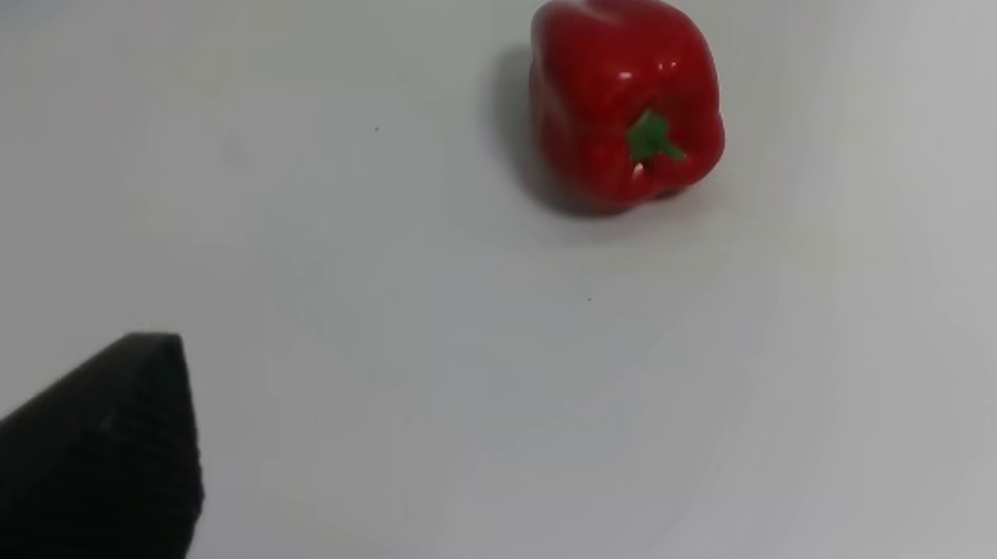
<question>how far r the fingers from the lobed red pepper at 623,84
(A) 771 millimetres (B) 186 millimetres (C) 480 millimetres (D) 298 millimetres</question>
<answer>D</answer>
